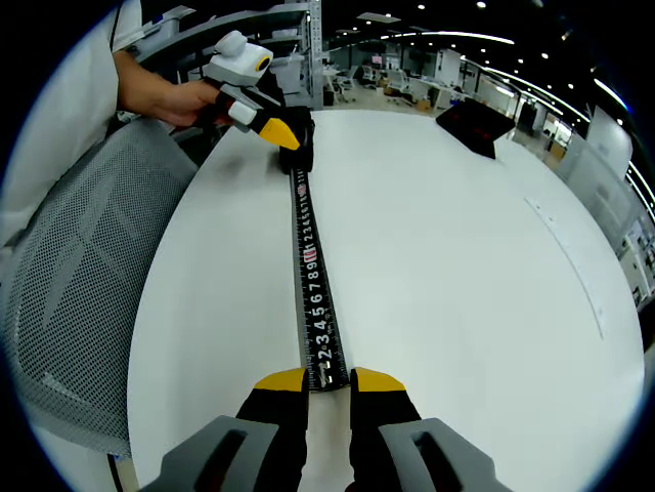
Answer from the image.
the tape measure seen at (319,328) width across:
2.5 centimetres
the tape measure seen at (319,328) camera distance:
13.8 centimetres
